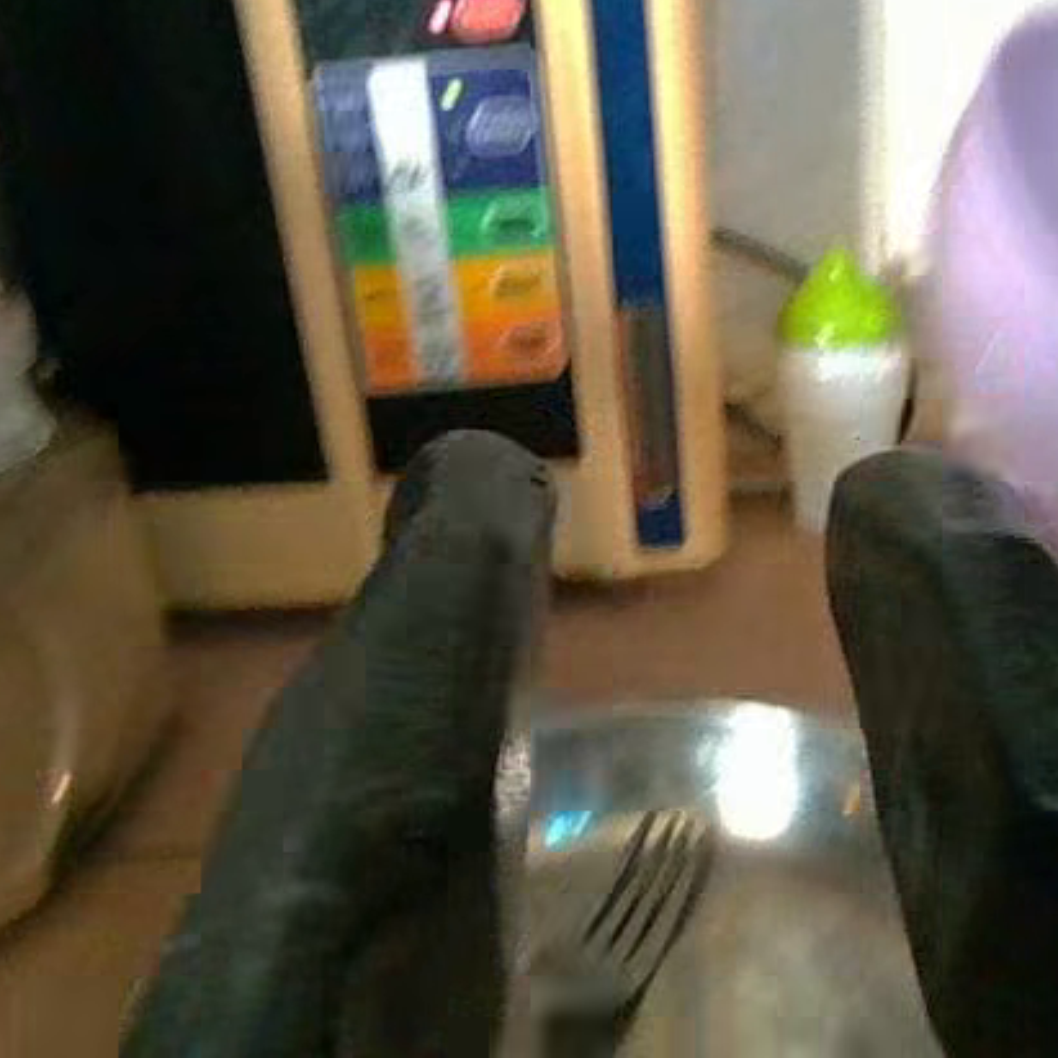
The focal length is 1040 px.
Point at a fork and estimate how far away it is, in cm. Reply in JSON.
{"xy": [593, 969], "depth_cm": 22.9}
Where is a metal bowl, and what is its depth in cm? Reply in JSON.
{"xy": [786, 966], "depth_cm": 23.2}
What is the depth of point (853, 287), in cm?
40.5
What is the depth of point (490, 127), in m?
0.315
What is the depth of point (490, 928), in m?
0.062
